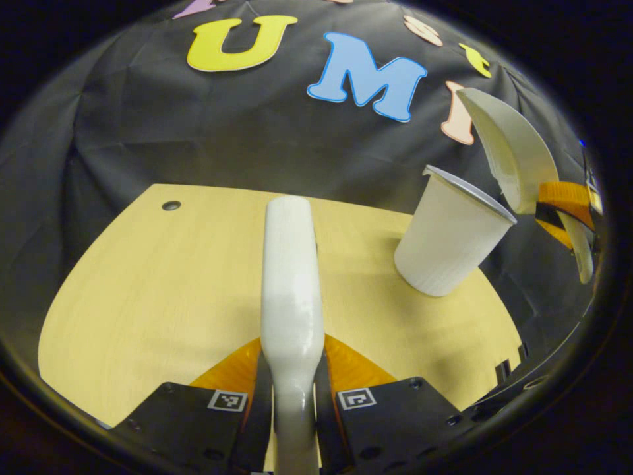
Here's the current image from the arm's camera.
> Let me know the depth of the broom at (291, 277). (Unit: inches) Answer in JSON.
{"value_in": 5.0}
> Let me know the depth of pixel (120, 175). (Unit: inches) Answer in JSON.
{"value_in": 20.3}
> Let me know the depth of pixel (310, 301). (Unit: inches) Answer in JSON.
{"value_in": 4.7}
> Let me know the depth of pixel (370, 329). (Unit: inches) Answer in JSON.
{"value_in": 13.8}
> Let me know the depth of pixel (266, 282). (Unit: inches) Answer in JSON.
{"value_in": 5.0}
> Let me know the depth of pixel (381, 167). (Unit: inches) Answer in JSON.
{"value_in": 27.4}
